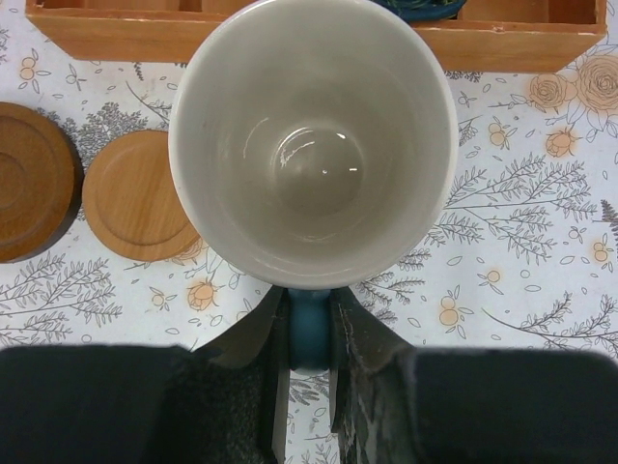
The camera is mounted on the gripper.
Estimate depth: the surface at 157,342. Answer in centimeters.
25.6
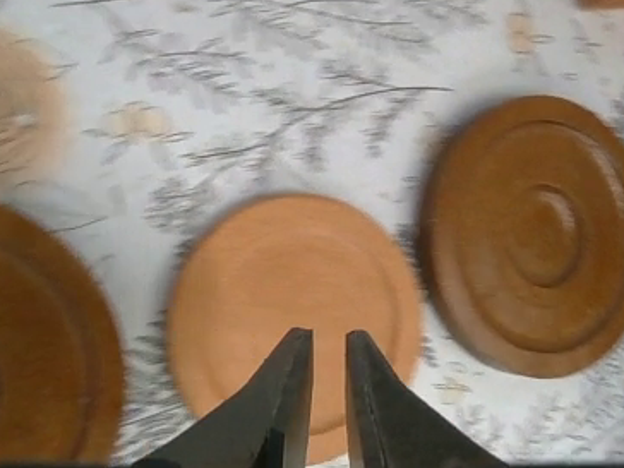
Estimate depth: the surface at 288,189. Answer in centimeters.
22.6
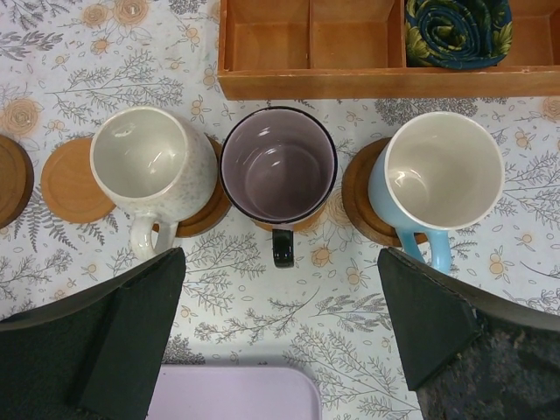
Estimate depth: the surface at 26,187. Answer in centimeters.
35.2
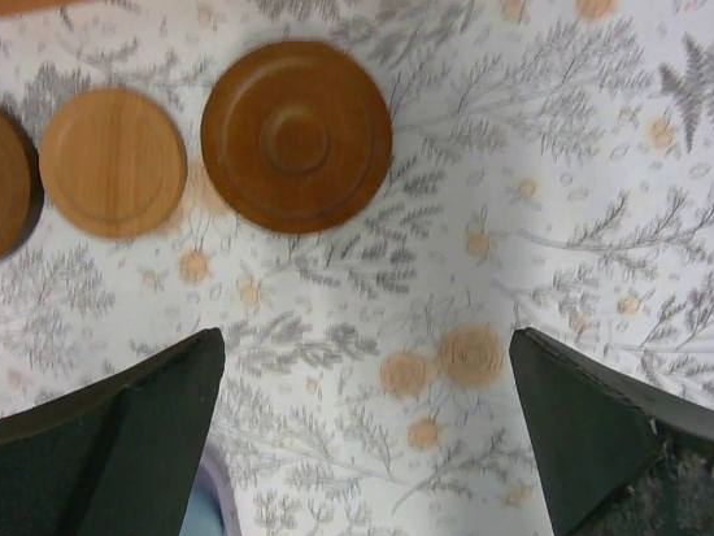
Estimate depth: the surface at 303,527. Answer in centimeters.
32.0
